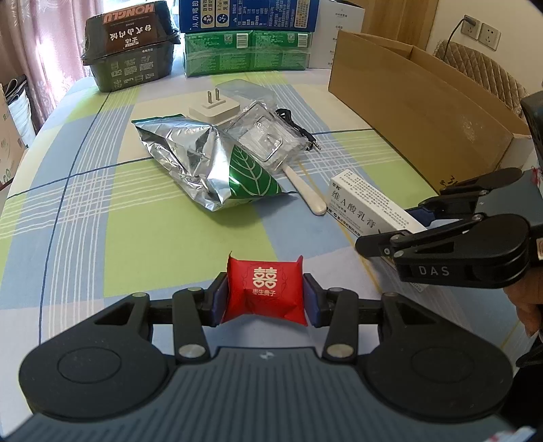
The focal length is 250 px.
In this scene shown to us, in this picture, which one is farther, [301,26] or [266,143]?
[301,26]

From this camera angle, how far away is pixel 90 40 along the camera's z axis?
0.28m

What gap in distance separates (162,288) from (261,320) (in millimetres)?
76

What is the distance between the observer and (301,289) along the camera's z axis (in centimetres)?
13.4

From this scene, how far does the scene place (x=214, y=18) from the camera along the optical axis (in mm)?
347

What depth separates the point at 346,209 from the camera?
21.0cm

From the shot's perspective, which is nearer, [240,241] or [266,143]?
[240,241]

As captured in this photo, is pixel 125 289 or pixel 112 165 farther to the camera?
pixel 112 165

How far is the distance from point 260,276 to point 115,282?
12.1cm

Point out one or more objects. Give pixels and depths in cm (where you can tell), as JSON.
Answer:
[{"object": "white stick", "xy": [305, 192], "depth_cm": 24.0}, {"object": "clear plastic package", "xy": [268, 139]}, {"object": "red candy packet", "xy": [265, 294], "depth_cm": 13.1}, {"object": "white ointment box", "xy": [370, 207], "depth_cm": 18.8}, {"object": "black cable", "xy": [299, 131]}, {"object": "white plug adapter", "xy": [216, 109], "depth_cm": 29.2}]

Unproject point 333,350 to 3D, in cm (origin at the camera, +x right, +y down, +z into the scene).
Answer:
(1.8, 3.6, 6.0)

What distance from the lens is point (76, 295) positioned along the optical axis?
0.507ft

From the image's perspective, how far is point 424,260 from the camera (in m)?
0.12

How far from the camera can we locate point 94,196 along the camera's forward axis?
0.22m

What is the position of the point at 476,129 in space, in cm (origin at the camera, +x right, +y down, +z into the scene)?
(21.8, -9.0, 18.4)

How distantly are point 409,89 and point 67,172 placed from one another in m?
0.44

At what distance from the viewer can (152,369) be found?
0.161ft

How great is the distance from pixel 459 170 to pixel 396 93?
0.428ft
